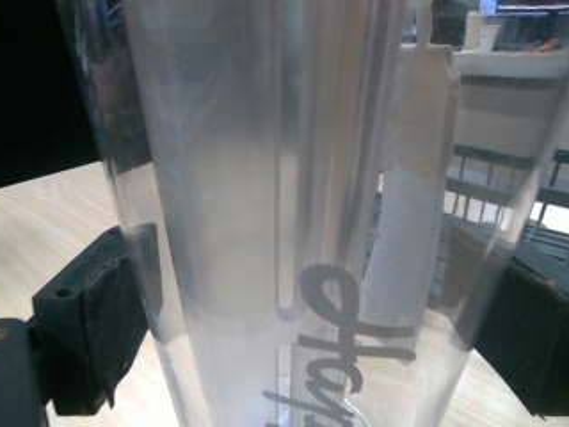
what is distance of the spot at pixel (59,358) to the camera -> 0.064 m
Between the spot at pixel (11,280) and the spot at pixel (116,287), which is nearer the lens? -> The spot at pixel (116,287)
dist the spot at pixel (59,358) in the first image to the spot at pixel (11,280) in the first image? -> 0.320 m
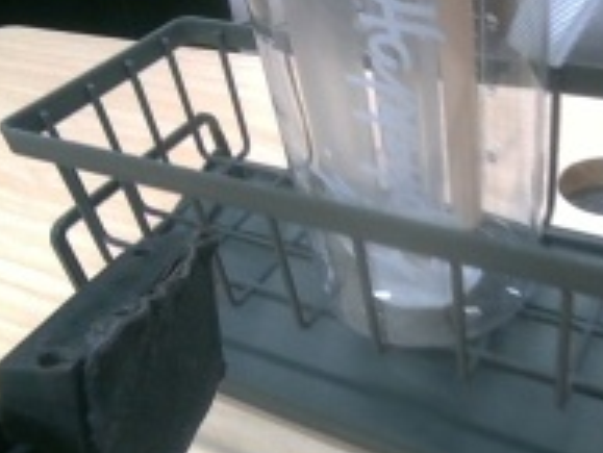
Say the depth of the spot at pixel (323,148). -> 0.170 m
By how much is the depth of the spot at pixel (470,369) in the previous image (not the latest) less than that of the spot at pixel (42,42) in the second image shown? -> 0.348 m
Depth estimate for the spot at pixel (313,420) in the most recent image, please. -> 0.236 m
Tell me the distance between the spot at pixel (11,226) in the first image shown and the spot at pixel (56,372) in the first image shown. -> 0.418 m
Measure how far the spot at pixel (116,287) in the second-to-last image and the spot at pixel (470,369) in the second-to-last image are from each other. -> 0.232 m
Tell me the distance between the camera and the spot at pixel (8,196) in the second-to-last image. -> 0.469 m
